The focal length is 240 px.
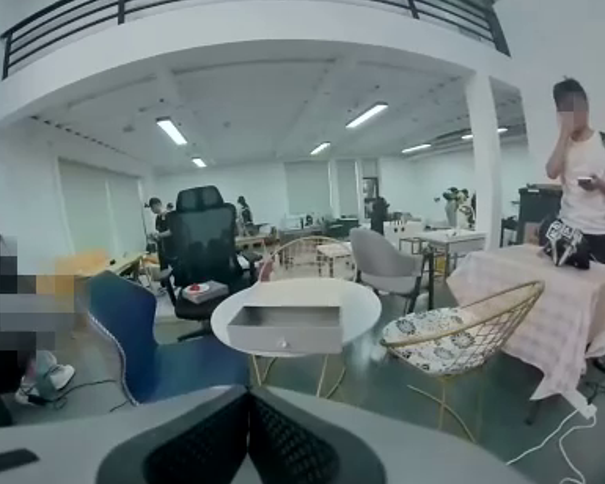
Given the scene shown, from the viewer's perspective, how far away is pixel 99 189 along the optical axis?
355.5cm

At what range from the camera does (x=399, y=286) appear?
1.34 meters

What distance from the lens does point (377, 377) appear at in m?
1.20

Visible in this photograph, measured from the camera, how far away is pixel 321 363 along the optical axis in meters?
1.37

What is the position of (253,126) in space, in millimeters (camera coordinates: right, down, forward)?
(-903, -2342, 4528)

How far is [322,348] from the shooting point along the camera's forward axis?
1.400 feet

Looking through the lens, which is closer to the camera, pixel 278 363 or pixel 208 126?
pixel 278 363

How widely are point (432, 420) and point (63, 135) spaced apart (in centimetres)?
497.7

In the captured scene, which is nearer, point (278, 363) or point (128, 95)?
point (278, 363)

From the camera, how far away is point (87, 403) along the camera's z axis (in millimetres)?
851

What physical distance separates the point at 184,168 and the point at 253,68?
3612 mm

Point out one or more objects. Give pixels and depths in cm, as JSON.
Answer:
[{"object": "grey box", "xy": [286, 329], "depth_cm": 43.3}]

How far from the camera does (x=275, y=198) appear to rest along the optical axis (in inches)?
229.13

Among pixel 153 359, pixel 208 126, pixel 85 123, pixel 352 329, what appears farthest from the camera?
pixel 208 126

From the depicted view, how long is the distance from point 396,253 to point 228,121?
4.00 meters

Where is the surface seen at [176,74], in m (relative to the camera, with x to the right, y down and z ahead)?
(-1.317, -1.963, 2.200)

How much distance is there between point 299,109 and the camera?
4035mm

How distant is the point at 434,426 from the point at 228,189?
5.71 m
